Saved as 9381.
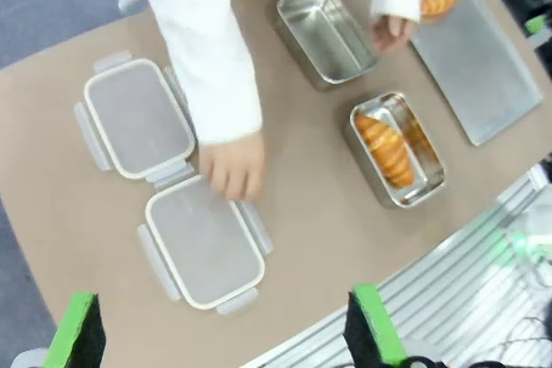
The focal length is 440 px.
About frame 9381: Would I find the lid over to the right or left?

Left.

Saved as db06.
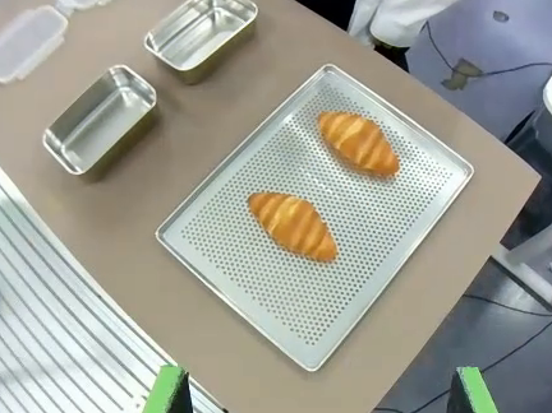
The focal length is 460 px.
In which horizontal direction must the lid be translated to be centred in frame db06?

Right.

